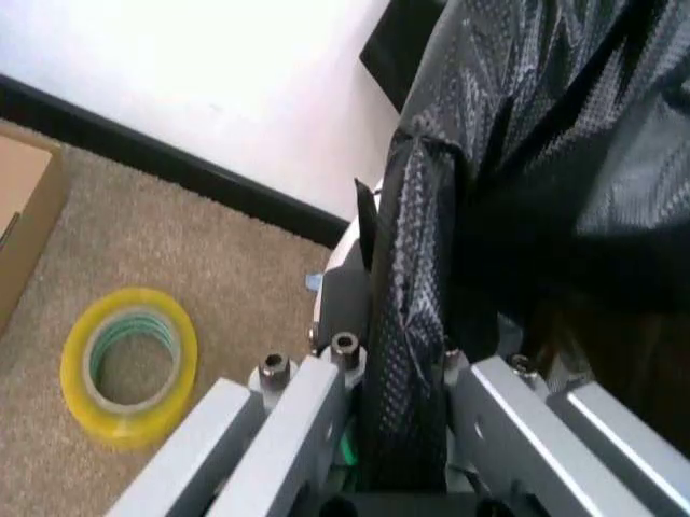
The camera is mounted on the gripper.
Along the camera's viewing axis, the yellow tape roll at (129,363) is 15.0 in out.
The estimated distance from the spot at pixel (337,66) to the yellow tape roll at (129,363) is 13.2 in.
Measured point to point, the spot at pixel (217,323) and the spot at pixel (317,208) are 7.4 in apart.
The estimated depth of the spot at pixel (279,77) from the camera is 15.6 in.
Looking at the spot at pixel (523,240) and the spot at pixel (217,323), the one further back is the spot at pixel (217,323).
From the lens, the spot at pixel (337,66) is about 15.0 in away.
